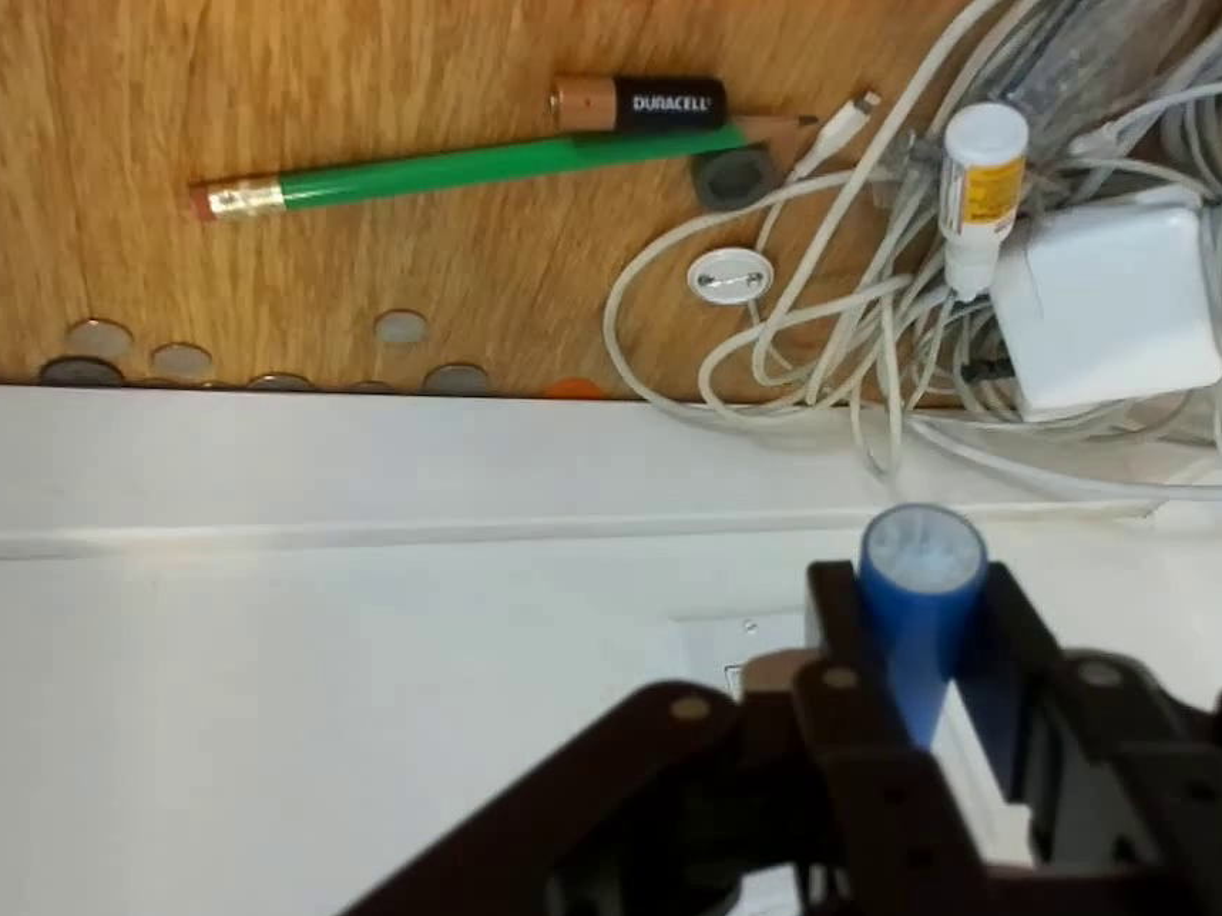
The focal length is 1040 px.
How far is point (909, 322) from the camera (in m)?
0.427
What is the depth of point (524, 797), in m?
0.105
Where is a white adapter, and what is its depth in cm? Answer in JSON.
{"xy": [1103, 308], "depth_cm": 38.5}
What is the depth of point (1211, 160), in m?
0.363
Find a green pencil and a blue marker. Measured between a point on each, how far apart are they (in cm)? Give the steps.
Green pencil: pixel (248, 197), depth ~ 29.6 cm
Blue marker: pixel (919, 546), depth ~ 15.7 cm
Difference in the image plane ~ 19.0 cm
Depth difference = 29.6 - 15.7 = 13.9 cm
Total distance = sqrt(difference in the image plane**2 + depth difference**2) = sqrt(19.0**2 + 13.9**2) = 23.5 cm
